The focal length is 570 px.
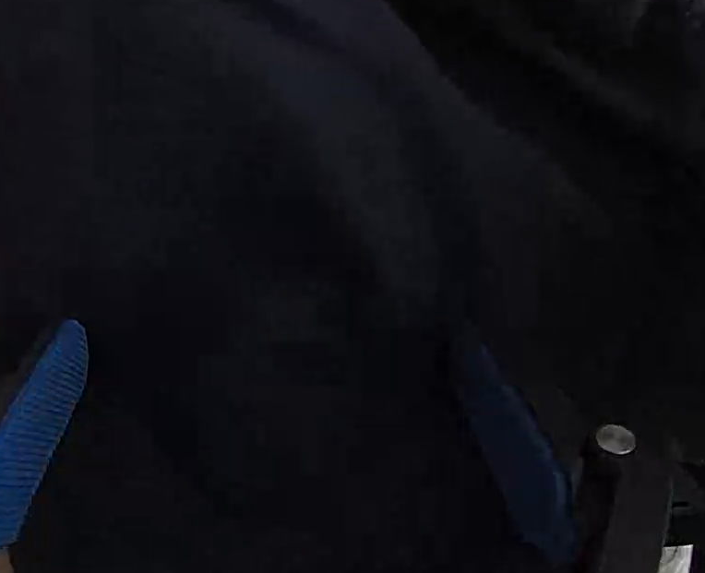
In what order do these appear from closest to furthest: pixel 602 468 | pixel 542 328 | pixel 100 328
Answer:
pixel 602 468, pixel 100 328, pixel 542 328

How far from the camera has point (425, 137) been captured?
139mm

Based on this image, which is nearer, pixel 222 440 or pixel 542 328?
pixel 222 440

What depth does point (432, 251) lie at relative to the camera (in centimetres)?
13.2

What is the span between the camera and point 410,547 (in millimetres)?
112

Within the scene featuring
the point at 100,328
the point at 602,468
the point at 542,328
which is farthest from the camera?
the point at 542,328

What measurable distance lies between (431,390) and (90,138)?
0.096 m

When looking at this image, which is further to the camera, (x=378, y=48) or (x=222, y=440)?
(x=378, y=48)

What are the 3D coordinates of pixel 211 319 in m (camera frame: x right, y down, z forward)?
(-0.029, 0.007, 0.117)

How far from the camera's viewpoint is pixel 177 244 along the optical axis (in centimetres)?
11.9

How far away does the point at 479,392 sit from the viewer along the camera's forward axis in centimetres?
10.8

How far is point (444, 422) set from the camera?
4.79 inches

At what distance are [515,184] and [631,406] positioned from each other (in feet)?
0.217

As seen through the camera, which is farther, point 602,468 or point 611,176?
point 611,176

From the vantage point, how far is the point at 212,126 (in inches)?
4.89

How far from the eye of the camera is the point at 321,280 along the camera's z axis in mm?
124

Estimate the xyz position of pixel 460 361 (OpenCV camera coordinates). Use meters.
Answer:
(0.023, 0.016, 0.117)

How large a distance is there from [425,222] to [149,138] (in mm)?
67

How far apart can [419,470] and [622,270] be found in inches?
2.97

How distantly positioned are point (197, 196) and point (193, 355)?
35 millimetres

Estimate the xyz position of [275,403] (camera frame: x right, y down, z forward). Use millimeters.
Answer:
(-15, 24, 116)

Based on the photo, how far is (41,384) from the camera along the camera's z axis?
3.44 inches

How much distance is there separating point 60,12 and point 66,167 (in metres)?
0.046
